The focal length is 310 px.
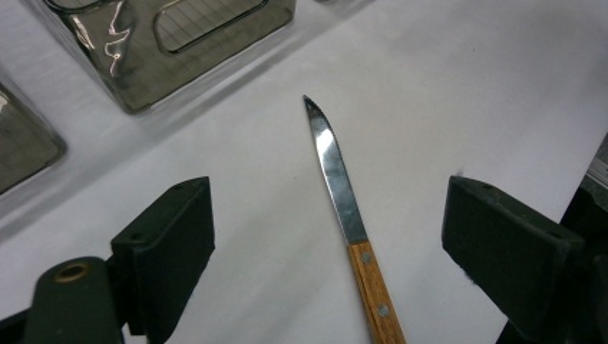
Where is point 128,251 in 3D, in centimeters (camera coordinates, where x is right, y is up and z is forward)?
(-3.6, -1.6, 6.3)

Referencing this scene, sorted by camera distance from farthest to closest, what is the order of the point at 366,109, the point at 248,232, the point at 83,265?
1. the point at 366,109
2. the point at 248,232
3. the point at 83,265

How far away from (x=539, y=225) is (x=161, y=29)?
0.597ft

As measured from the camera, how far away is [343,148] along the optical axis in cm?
20.9

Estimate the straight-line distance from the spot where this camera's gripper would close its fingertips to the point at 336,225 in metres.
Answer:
0.076

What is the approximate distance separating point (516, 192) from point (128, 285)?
234mm

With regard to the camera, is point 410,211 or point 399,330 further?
point 410,211

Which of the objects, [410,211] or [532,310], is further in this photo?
[410,211]

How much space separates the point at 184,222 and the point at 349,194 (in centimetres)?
12.6

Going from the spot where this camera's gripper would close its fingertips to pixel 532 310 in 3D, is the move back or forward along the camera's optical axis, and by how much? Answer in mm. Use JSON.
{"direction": "back", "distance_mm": 45}

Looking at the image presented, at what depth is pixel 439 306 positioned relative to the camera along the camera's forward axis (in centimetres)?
17.3

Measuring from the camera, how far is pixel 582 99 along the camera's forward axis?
257 millimetres

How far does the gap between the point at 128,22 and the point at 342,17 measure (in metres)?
0.174

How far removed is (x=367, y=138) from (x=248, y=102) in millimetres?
85

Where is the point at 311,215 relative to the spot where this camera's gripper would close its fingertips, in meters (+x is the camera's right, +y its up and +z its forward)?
(-0.005, -0.018, 0.072)

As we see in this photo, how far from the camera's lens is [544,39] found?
11.21 inches

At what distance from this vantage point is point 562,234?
65 millimetres

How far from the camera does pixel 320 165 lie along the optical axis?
200 millimetres

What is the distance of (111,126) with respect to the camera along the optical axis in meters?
0.193

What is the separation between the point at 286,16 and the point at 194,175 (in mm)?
144

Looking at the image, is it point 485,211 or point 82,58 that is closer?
point 485,211

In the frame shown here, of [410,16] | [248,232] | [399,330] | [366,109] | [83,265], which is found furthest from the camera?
[410,16]

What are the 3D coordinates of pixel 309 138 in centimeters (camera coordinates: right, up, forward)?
(0.3, 2.3, 20.8)

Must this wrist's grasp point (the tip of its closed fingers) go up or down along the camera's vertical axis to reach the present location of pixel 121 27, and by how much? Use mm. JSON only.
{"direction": "up", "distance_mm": 76}

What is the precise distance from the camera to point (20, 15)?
0.219m

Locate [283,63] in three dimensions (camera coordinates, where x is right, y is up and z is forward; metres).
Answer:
(-0.016, 0.081, 0.232)

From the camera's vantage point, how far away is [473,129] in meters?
0.229
